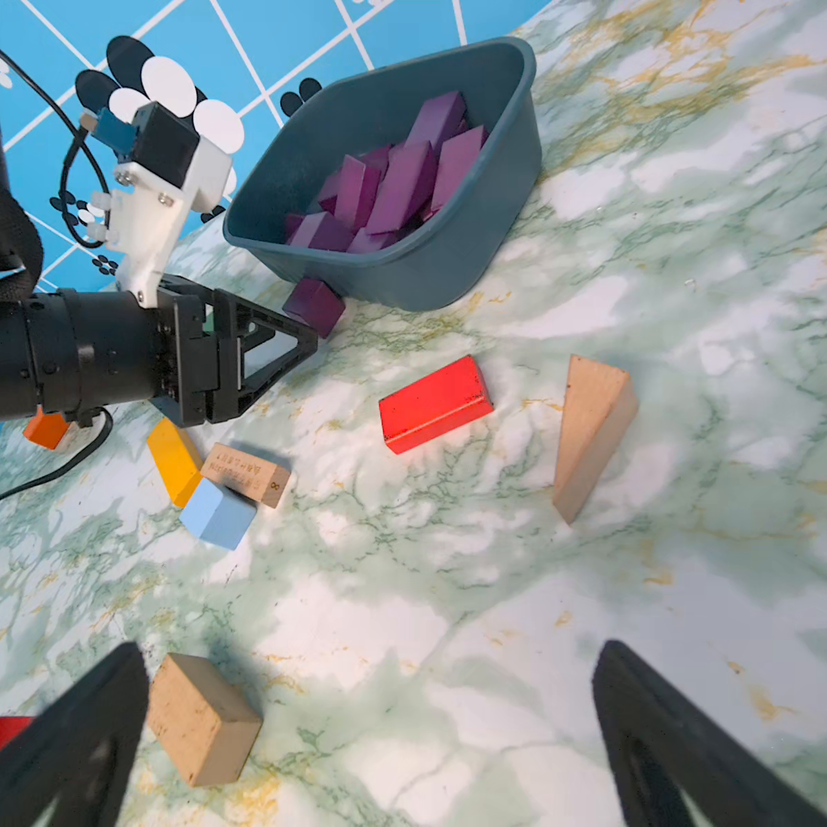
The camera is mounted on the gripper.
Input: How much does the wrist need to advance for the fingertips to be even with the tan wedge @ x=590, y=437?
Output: 9.6 centimetres.
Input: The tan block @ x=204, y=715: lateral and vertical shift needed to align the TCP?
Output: 7.4 centimetres left / 13.4 centimetres down.
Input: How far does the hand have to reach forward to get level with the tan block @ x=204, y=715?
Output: 7.2 centimetres.
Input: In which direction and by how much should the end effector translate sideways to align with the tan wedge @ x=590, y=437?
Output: 9.0 centimetres right.
